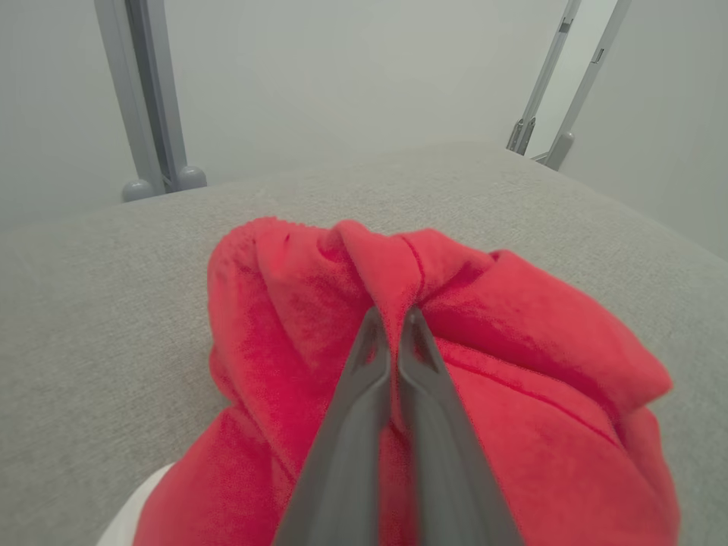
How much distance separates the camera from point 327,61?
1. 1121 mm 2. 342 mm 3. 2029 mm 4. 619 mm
4
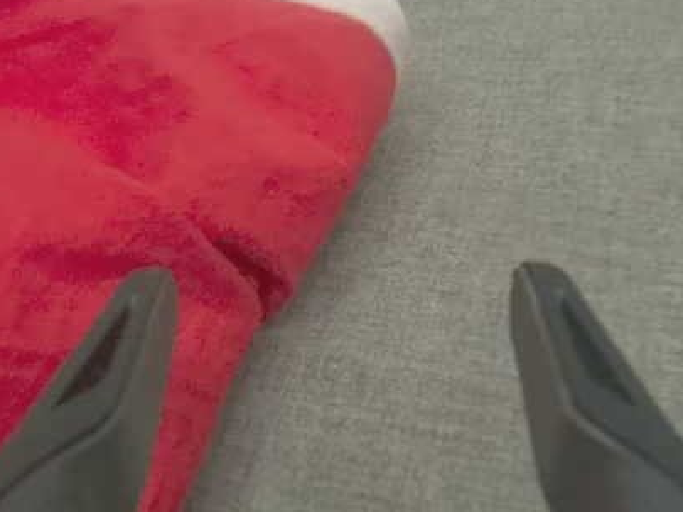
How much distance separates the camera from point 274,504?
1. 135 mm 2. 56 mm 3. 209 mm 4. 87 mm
1
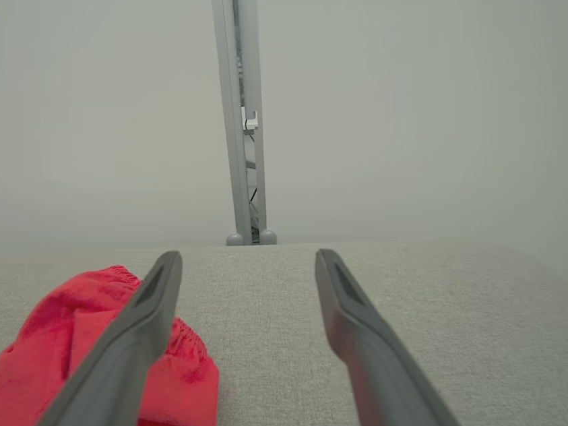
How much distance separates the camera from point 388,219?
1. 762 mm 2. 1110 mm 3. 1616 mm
1
